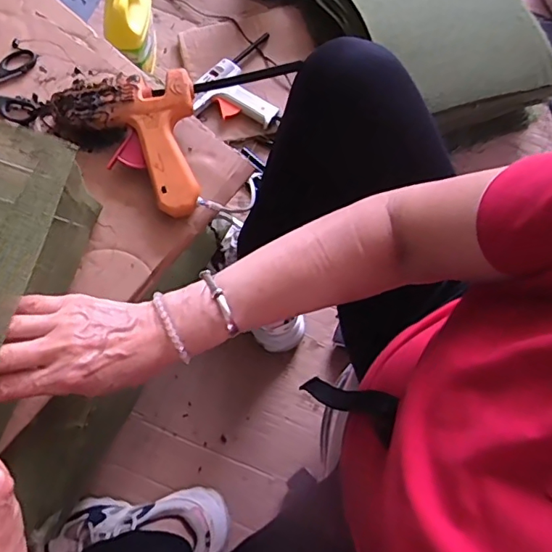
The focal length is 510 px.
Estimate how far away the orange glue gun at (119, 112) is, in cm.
54.9
